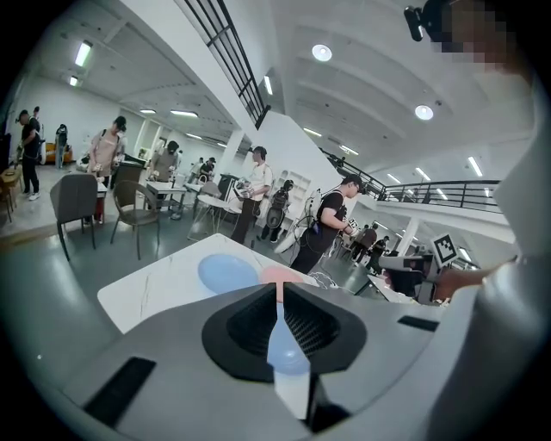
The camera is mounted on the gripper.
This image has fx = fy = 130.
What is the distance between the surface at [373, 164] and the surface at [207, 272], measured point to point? The vector from the surface at [373, 164] to the surface at [207, 272] has a length of 32.0 ft.
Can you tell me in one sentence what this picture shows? A fisheye view over a gripper shows a white table in a large indoor hall where several people are standing around.
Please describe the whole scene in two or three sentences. The view is through a round wide-angle lens in a bright hall with white walls, ceiling lights and black railings on an upper level. In front, a gripper holds a light-coloured utensil near a white table with round blue and pink items on it. Several people stand at other tables in the background, and there are chairs on the left.
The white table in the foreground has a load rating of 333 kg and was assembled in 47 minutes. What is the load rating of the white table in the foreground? The white table's load rating is 333 kg.
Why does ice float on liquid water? Ice floats because water expands as it freezes, making ice less dense than liquid water.
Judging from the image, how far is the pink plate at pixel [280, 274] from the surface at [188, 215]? A straight line from the pink plate at pixel [280, 274] to the surface at [188, 215] would be 8.7 ft long.
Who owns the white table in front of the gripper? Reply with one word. Unknown
